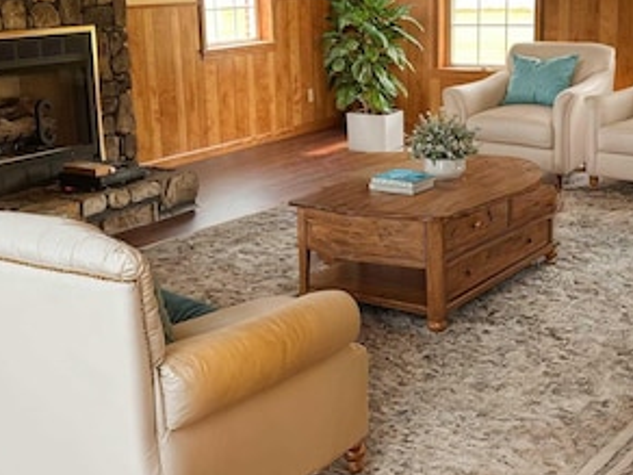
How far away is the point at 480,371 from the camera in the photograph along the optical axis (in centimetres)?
383

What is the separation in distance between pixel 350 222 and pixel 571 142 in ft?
9.28

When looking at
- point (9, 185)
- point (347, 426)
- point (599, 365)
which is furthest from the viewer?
point (9, 185)

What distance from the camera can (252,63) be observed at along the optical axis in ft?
28.5

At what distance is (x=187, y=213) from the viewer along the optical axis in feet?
21.2

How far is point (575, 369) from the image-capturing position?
3819mm

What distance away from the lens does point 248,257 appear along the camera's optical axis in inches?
212

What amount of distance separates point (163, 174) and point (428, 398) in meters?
3.23

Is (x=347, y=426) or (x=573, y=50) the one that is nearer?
(x=347, y=426)

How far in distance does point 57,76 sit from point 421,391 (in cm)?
390

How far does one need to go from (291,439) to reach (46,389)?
0.65 m

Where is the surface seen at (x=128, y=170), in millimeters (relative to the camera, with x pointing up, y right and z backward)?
(406, -1126, -6285)

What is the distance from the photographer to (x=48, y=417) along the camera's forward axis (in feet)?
8.10

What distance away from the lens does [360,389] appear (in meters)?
2.98

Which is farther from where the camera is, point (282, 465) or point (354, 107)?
point (354, 107)

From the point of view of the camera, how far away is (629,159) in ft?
21.1

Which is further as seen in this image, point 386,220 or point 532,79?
point 532,79

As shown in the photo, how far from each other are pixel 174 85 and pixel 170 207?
1927 mm

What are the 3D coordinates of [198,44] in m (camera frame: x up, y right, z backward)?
(1.51, -0.92, -8.14)

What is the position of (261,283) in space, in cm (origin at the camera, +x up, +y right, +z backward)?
(-21, -26, -492)

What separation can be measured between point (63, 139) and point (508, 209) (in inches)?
128

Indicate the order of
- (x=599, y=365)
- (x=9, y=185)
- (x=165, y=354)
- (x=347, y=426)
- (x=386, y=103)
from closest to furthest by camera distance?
(x=165, y=354) < (x=347, y=426) < (x=599, y=365) < (x=9, y=185) < (x=386, y=103)

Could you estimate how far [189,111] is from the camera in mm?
8160
